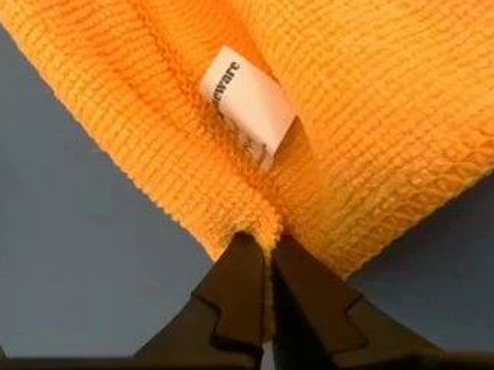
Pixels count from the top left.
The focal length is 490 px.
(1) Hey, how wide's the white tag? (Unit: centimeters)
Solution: About 1.5 centimeters.
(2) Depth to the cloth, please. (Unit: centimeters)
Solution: About 9.5 centimeters.
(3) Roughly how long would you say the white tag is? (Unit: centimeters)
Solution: About 2.6 centimeters.
